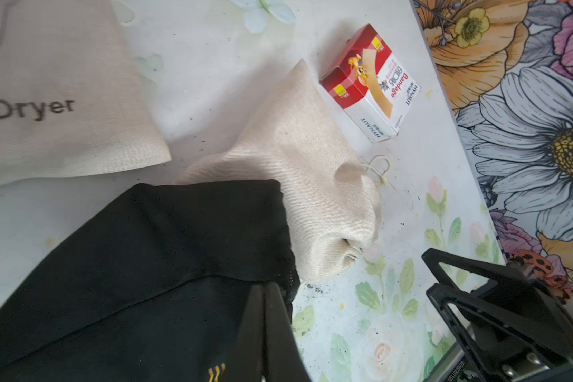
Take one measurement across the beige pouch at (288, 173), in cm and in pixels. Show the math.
Real size ≈ 17.3 cm
Endpoints: (245, 127), (361, 249)
Apparent size = √((361 - 245)² + (249 - 127)²) = 168 px
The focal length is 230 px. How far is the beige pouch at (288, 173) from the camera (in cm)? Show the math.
Depth = focal length × real size / apparent size = 230 × 17.3 / 168 = 23.7 cm
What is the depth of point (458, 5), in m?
0.486
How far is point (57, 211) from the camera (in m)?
0.225
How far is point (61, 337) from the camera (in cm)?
14.7
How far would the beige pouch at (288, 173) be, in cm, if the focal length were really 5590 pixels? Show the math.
Depth = focal length × real size / apparent size = 5590 × 17.3 / 168 = 575.6 cm
